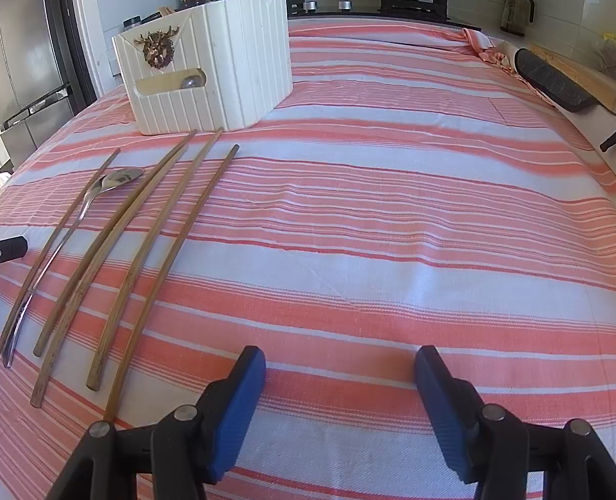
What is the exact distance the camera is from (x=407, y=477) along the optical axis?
3.28 inches

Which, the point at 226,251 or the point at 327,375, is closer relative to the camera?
the point at 327,375

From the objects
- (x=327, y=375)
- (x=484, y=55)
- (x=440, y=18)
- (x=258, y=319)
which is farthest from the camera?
(x=440, y=18)

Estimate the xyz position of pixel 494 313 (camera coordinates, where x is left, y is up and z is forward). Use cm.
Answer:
(-8.5, -2.9, 12.3)

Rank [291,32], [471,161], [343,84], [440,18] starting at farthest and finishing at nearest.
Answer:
[440,18], [291,32], [343,84], [471,161]

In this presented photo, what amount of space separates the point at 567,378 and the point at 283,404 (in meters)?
0.125

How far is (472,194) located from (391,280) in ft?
0.302

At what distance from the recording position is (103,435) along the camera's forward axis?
0.060 metres

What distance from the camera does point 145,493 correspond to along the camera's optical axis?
0.082 m

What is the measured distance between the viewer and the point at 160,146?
26.8cm

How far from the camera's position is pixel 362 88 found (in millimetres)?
315

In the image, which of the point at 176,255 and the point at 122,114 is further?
the point at 122,114

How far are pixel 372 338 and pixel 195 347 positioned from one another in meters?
0.077

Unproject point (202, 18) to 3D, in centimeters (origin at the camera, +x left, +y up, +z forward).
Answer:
(8.8, 18.2, 18.6)

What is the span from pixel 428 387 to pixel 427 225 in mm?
98

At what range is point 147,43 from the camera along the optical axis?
20.9 centimetres

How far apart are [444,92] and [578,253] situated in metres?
0.250

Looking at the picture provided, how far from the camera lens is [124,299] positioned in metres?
0.147

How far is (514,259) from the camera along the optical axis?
14.1cm

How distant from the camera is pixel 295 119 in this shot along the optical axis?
26.8 cm

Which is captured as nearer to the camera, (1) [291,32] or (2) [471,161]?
(2) [471,161]

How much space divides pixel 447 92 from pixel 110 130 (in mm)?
424

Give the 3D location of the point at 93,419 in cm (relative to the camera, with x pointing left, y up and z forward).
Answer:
(10.1, -7.4, 10.2)
